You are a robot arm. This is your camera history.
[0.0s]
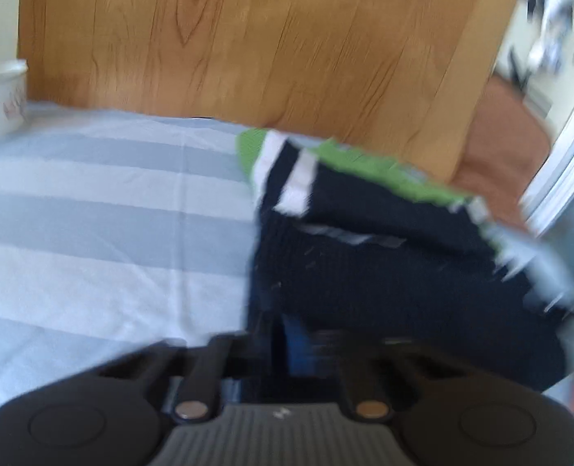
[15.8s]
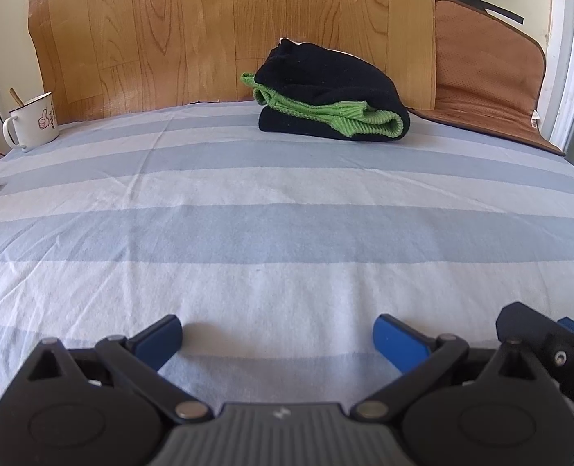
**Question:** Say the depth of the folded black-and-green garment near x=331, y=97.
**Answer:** 0.326 meters

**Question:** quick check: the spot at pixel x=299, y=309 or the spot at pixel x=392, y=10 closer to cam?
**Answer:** The spot at pixel x=299, y=309

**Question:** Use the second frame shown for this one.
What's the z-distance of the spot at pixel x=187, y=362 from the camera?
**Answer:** 0.136 meters

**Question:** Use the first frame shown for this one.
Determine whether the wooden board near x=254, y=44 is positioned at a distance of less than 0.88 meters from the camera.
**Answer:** Yes

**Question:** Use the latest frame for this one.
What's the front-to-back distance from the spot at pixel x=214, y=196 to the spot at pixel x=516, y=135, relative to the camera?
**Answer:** 0.181 meters

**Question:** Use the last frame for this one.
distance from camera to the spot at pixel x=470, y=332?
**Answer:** 0.149 meters

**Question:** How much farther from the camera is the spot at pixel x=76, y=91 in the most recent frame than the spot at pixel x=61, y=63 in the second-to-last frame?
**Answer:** 0.154 meters

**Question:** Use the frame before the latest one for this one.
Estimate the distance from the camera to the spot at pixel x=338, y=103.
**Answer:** 0.448 meters

